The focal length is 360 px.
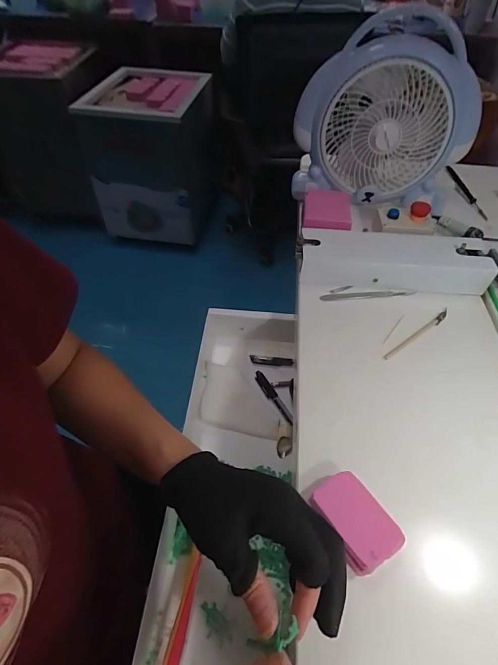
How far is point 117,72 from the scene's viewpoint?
5.463 feet

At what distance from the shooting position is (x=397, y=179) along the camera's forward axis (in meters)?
0.604

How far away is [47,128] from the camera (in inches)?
56.63

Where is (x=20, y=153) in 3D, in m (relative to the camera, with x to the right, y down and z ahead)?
(-0.972, -0.759, 1.550)

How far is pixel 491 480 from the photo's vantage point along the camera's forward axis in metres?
0.571

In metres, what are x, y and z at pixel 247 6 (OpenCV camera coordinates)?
(-0.006, -1.069, 1.196)

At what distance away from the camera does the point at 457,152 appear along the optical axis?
0.574m

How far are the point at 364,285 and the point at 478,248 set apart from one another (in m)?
0.167

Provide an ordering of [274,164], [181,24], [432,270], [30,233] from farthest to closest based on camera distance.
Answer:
[30,233]
[181,24]
[274,164]
[432,270]

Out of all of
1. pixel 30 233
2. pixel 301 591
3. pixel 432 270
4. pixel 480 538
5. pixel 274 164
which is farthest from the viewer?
pixel 30 233

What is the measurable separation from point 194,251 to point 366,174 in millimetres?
1187

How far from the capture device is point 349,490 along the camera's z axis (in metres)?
0.319

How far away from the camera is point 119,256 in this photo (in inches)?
71.19

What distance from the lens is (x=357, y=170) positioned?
615 millimetres

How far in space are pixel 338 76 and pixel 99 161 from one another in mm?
1206

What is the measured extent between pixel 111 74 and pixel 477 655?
7.326 ft

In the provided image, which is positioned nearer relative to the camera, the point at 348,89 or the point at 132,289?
the point at 348,89

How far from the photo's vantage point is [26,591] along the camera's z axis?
220 millimetres

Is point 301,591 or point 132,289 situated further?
point 132,289

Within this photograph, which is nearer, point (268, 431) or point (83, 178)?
point (268, 431)

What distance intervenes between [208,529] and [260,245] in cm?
167.9

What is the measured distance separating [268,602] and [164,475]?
0.104m

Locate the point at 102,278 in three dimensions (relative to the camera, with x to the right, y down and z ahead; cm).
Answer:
(-75.0, -27.4, 186.1)
